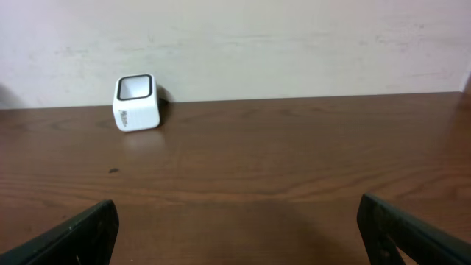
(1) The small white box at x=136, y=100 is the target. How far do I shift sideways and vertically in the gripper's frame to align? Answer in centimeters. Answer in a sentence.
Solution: Move 19.5 centimeters left and 6.9 centimeters down.
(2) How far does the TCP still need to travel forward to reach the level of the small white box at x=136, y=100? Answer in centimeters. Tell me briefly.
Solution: 38.2 centimeters or so.
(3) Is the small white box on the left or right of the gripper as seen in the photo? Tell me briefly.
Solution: Left.
